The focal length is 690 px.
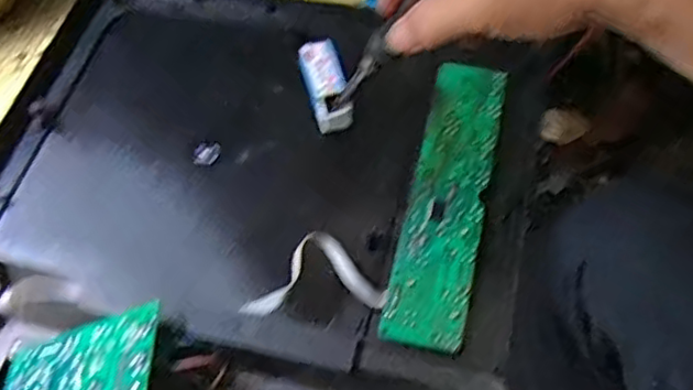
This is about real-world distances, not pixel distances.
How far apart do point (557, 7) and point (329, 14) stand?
22.0cm

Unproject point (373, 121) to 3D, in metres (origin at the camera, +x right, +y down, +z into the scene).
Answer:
(0.019, -0.051, 0.479)

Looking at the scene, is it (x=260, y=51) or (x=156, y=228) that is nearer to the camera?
(x=156, y=228)

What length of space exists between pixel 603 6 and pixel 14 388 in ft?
1.15

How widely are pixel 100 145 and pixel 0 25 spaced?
0.15 meters

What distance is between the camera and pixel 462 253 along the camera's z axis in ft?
1.38

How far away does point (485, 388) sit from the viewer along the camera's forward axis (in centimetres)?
35.1

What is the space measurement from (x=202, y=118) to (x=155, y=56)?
7.3cm

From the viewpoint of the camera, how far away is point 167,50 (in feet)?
1.75

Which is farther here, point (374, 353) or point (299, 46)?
point (299, 46)

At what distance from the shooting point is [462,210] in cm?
43.6

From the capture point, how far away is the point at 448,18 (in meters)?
0.34

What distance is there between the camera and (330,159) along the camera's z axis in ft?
1.56

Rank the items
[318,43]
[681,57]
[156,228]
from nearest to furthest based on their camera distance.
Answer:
[681,57]
[156,228]
[318,43]

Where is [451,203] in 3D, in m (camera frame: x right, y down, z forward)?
(0.067, 0.005, 0.440)

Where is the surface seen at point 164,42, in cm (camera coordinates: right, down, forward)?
(-14.1, -11.8, 53.5)

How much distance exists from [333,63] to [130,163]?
0.16 m

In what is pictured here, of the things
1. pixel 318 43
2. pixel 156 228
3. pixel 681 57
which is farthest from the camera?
pixel 318 43

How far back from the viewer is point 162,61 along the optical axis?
20.88 inches

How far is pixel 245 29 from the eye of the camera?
524 mm

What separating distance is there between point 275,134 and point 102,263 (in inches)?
5.80

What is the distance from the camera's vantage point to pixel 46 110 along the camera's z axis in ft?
1.64

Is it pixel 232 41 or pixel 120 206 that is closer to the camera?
pixel 120 206
